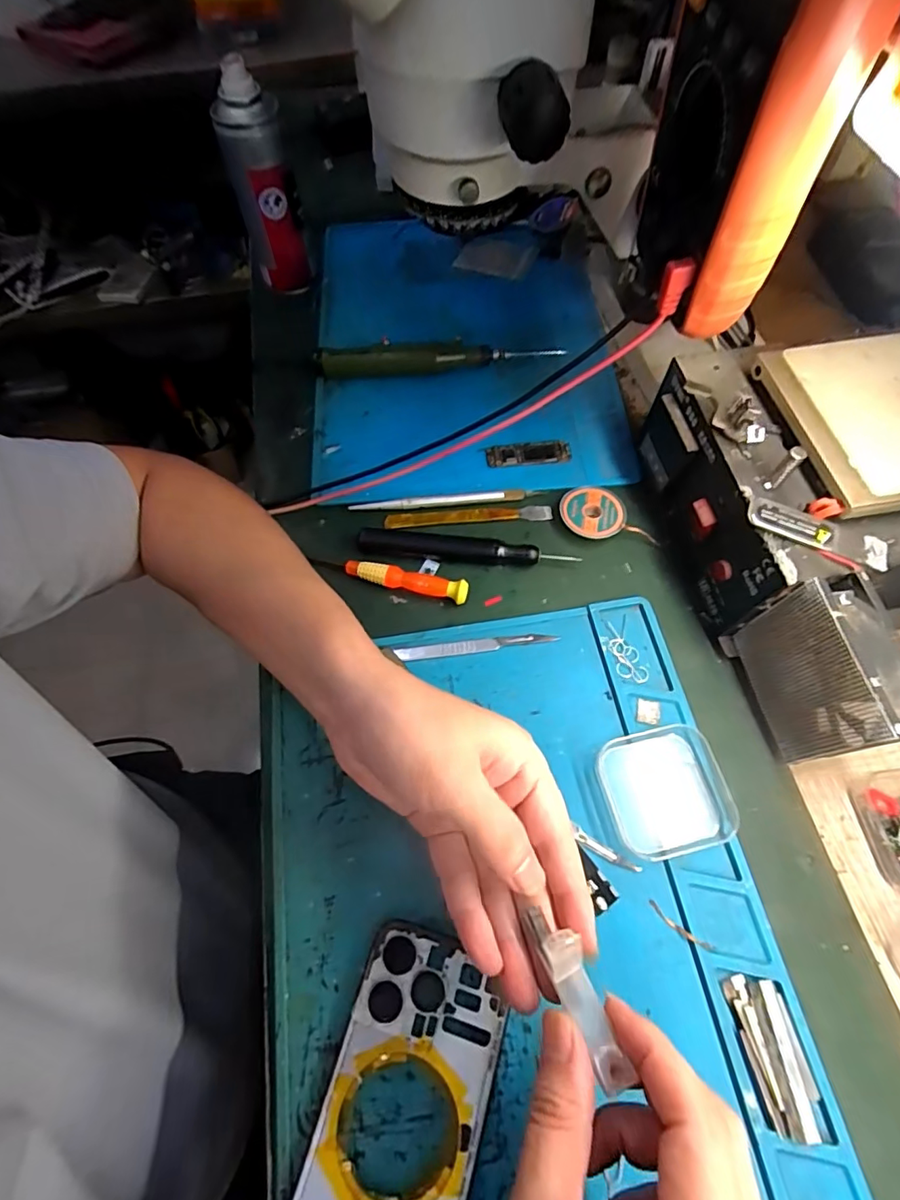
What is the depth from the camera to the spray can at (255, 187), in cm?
44.5
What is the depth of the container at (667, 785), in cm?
29.2
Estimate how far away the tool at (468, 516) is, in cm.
38.4
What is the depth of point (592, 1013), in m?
0.20
